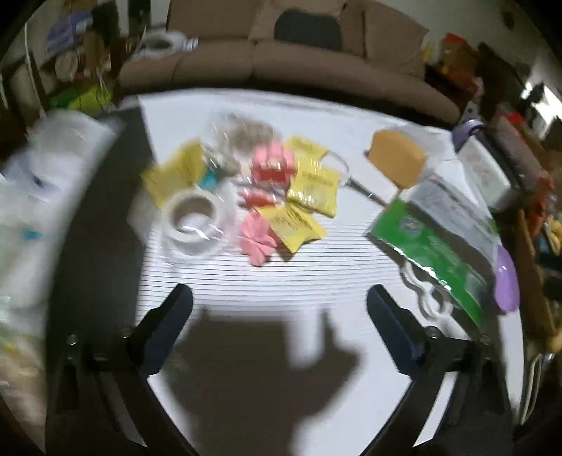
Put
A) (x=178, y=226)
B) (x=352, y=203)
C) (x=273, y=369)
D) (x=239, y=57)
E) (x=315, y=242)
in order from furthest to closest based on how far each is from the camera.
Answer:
1. (x=239, y=57)
2. (x=352, y=203)
3. (x=315, y=242)
4. (x=178, y=226)
5. (x=273, y=369)

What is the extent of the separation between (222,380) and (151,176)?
0.196 m

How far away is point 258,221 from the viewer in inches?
8.23

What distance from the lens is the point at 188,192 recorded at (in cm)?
21.4

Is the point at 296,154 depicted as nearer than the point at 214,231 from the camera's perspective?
No

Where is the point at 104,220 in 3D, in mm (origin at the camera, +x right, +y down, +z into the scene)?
(-116, -4, 110)

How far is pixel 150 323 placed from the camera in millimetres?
70

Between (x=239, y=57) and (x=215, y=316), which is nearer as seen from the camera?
(x=215, y=316)

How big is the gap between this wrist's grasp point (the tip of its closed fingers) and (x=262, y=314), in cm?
6.8

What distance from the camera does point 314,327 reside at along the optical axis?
17.9 cm

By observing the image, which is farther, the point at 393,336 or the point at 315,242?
the point at 315,242

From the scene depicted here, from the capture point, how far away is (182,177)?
21.0 centimetres

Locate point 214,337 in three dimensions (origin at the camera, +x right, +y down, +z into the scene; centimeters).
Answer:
(-5.6, 9.5, 16.3)

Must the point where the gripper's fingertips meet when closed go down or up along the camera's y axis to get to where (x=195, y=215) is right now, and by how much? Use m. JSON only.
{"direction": "up", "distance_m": 0.046}

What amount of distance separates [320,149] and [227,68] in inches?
27.54

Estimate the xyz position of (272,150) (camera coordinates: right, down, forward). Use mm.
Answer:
(-8, -86, 235)

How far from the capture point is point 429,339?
60 millimetres

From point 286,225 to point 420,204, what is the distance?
19.7 centimetres

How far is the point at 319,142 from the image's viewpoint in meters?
0.328

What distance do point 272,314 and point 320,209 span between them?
12.9 cm

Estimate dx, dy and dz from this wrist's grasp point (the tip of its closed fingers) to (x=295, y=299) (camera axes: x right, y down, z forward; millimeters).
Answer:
(15, 33, 61)

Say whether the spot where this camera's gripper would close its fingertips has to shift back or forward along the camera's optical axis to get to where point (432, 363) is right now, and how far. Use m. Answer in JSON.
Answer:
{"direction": "back", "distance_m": 0.081}

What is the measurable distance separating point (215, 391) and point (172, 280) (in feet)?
0.361

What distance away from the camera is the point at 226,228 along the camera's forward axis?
0.690ft

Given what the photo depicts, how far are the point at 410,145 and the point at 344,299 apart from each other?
237 millimetres

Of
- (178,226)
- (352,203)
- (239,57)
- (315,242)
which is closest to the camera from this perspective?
(178,226)

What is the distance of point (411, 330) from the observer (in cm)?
6.7
